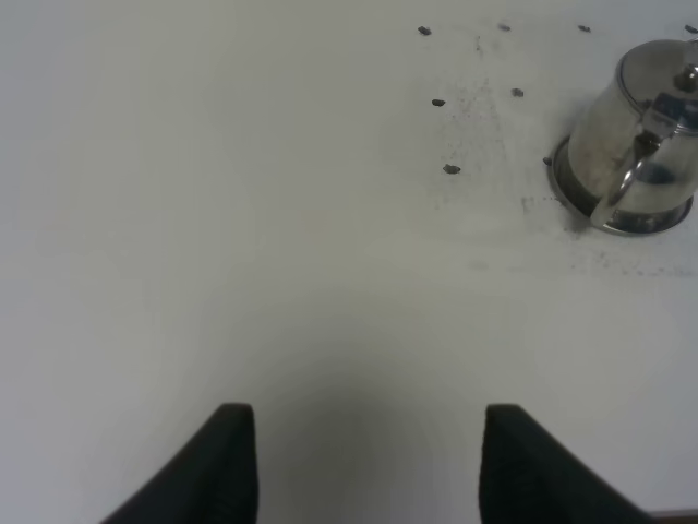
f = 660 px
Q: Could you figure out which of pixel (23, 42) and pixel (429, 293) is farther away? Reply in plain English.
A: Pixel (23, 42) sits farther back.
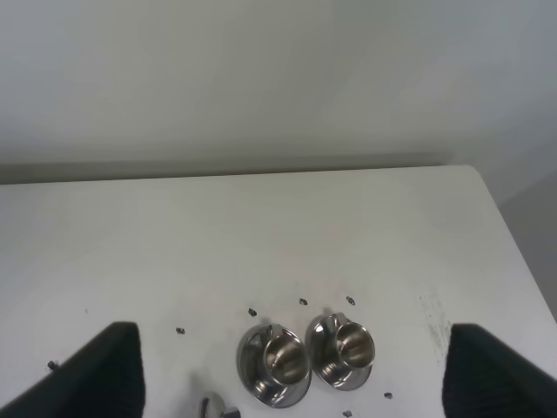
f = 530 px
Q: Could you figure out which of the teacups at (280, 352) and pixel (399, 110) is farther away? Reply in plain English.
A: Pixel (399, 110) sits farther back.
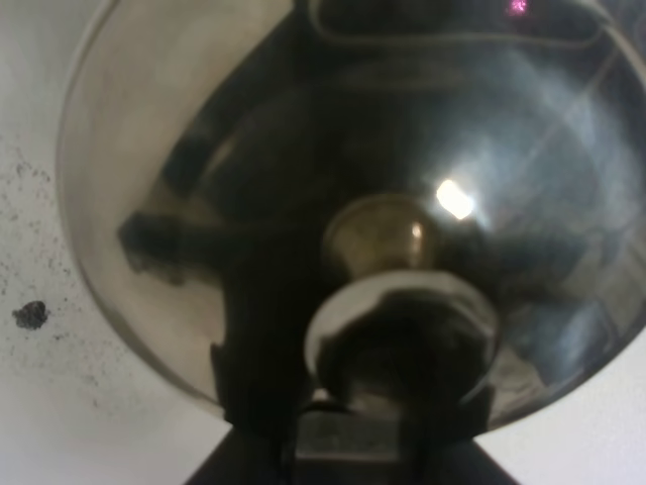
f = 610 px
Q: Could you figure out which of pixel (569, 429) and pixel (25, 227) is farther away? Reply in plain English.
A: Pixel (569, 429) sits farther back.
